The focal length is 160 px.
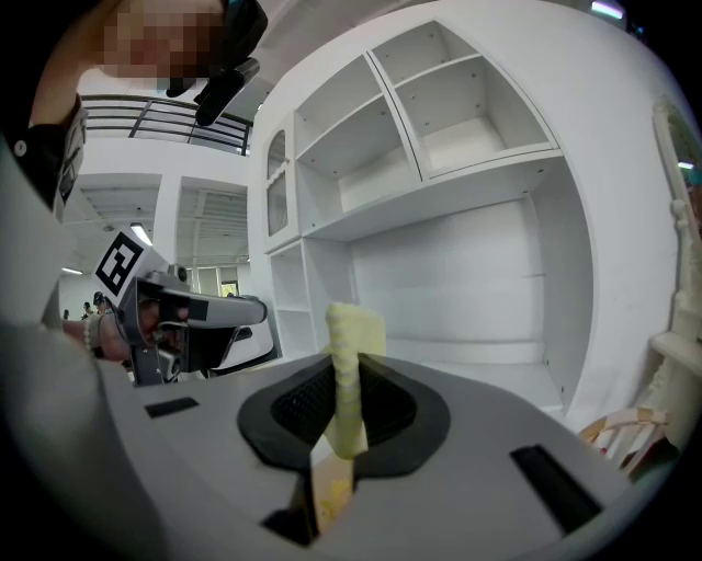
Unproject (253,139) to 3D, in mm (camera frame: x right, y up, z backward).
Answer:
(-1276, 1790, -1638)

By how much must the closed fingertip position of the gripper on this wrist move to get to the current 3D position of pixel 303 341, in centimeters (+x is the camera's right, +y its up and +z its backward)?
(-23.1, -28.3, -67.6)

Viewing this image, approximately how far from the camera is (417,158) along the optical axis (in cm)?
29.5

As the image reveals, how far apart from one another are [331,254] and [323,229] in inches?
6.51

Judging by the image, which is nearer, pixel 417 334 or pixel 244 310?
pixel 244 310

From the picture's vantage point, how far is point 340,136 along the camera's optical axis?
467 millimetres

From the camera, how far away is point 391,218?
1.567 feet

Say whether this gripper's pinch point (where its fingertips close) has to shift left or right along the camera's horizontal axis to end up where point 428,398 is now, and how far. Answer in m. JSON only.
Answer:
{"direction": "right", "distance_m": 0.037}

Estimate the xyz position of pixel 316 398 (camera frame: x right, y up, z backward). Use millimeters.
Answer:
(-18, -65, -74)

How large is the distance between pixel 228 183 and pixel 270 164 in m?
1.423

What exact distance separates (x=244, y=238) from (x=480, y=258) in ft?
14.674

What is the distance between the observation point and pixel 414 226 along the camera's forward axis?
564 millimetres

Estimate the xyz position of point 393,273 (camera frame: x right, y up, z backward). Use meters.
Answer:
(0.167, 0.005, -0.632)

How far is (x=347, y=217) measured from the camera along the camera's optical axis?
423 millimetres

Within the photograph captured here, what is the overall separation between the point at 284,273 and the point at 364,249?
39.4cm

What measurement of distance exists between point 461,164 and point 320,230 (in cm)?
40.7

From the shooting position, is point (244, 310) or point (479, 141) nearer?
point (244, 310)

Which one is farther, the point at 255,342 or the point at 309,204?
the point at 255,342

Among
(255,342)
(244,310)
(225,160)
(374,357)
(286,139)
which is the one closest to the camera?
(374,357)

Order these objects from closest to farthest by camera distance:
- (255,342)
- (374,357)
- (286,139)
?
(374,357) → (286,139) → (255,342)

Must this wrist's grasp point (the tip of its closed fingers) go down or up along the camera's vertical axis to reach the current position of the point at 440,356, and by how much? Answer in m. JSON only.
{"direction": "down", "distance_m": 0.233}

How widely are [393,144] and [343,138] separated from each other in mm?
192

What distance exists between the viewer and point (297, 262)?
2.704 ft

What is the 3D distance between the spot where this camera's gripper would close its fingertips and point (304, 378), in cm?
4.0

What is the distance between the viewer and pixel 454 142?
0.414 metres

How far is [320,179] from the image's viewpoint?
0.643 m

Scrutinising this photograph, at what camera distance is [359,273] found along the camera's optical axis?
0.733 m
